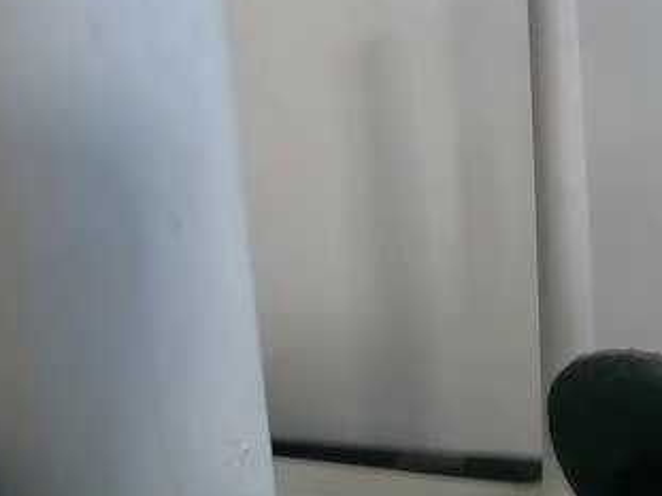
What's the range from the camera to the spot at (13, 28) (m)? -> 0.064 m from the camera.
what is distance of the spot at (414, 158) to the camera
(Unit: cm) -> 70.5 cm, roughly.
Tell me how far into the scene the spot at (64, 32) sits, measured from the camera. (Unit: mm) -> The spot at (64, 32) sits about 65 mm away.
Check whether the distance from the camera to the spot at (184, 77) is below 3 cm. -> No
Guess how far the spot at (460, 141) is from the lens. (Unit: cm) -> 69.2 cm, roughly.
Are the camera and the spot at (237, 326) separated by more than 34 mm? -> Yes
